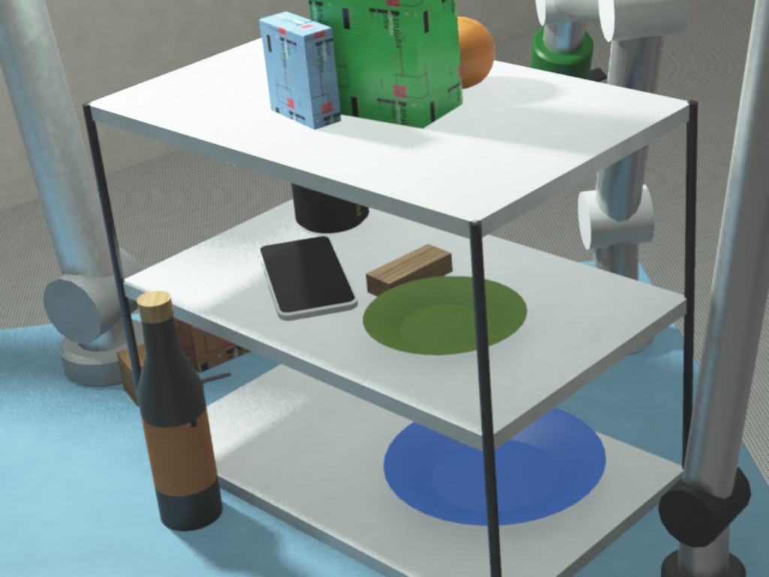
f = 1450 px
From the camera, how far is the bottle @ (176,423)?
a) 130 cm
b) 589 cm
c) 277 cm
a
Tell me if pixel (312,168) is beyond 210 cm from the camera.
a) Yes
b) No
b
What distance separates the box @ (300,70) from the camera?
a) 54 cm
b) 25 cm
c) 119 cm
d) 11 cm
c
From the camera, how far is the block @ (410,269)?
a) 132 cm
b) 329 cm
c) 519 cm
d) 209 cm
a
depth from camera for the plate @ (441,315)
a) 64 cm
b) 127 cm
b
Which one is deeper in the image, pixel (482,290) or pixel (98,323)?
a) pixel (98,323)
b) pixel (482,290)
a
